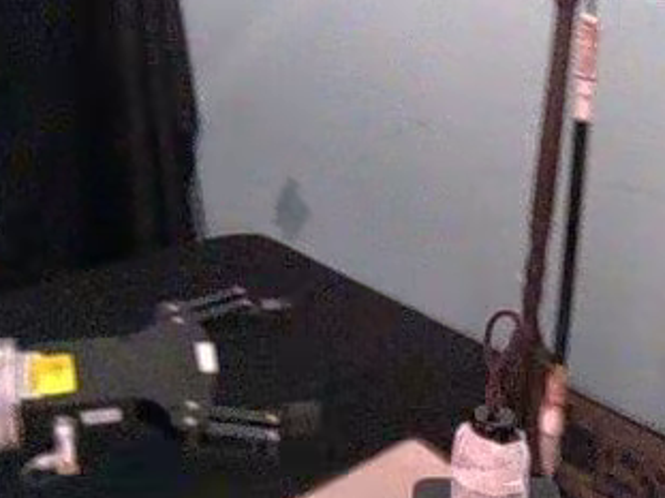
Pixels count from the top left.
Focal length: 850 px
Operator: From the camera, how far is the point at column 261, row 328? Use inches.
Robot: approximately 31.7 in
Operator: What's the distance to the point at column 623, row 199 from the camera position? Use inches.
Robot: approximately 23.4 in
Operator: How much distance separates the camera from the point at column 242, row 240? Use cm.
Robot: approximately 102.0 cm
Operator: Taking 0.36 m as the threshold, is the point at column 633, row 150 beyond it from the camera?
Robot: yes
